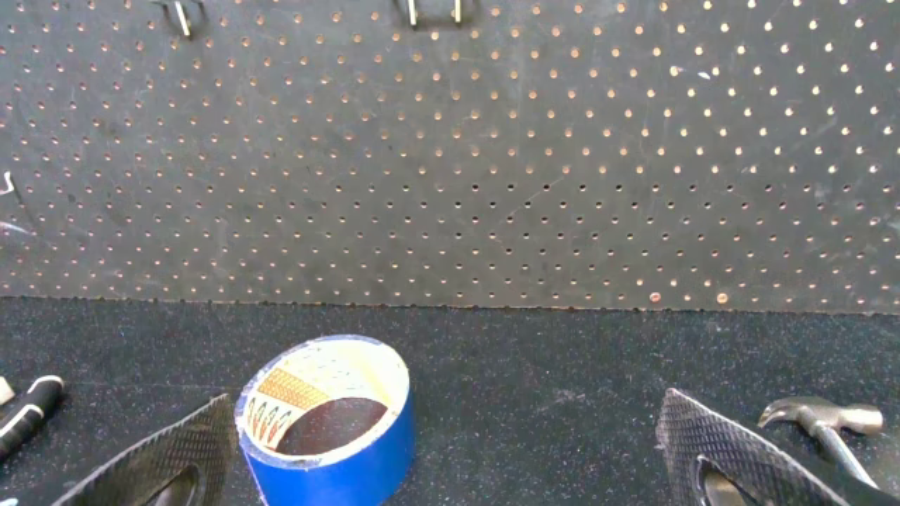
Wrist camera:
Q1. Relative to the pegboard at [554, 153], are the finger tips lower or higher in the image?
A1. lower

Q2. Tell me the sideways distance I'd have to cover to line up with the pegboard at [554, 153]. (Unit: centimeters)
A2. 7.1 right

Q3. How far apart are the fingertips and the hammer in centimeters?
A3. 27.5

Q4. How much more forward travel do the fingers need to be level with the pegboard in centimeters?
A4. 24.9

